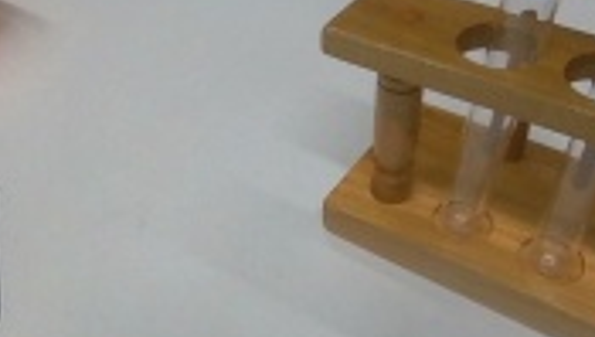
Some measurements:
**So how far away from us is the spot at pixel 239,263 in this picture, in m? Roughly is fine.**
Roughly 0.26 meters

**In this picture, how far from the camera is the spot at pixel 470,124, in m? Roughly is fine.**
Roughly 0.21 meters

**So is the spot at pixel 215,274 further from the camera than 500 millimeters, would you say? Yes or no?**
No

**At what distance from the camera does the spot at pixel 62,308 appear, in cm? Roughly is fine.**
Roughly 25 centimeters

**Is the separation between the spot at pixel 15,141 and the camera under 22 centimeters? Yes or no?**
No

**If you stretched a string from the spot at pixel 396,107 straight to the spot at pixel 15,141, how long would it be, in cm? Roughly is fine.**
Roughly 17 centimeters

